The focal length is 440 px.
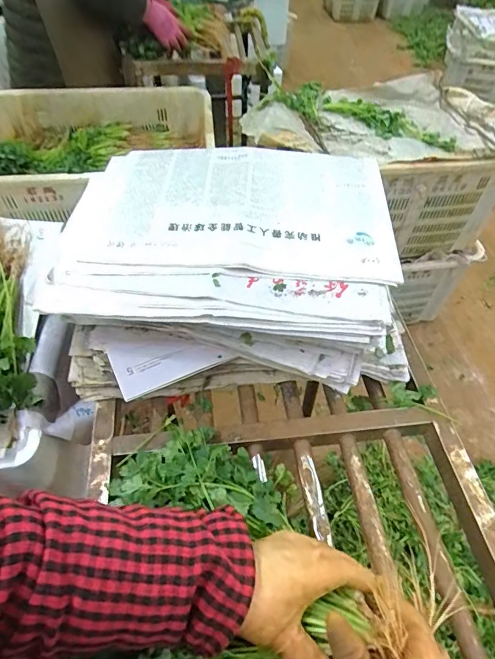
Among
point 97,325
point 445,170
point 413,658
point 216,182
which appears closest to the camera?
point 413,658

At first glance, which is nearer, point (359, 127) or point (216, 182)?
point (216, 182)

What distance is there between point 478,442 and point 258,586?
135.4 centimetres

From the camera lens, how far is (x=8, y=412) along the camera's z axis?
53.8 centimetres

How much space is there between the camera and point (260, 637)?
1.108ft

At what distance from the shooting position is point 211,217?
56.6 cm

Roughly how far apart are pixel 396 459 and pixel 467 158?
0.971 metres

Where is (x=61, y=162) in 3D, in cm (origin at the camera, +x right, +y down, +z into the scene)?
(-50.1, -45.0, 117.2)

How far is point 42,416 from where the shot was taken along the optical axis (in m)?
0.554

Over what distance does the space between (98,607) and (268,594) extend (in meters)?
0.128

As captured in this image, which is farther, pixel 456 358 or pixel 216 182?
pixel 456 358

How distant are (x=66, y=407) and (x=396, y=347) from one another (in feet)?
1.514

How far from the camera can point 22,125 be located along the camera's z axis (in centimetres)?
112.1

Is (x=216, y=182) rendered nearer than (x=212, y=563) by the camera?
No

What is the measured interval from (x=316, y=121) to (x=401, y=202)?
374mm

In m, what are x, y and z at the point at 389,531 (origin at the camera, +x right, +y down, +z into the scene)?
(0.386, 0.552, 1.186)

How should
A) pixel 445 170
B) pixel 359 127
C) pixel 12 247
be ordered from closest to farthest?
pixel 12 247 → pixel 445 170 → pixel 359 127

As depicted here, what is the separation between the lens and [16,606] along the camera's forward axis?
0.281m

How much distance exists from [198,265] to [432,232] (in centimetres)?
109.0

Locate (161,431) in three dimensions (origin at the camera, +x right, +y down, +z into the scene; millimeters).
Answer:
(-106, 125, 535)

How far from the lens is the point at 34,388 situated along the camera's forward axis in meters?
0.561

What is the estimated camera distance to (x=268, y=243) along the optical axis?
553mm

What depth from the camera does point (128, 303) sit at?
48.6 centimetres
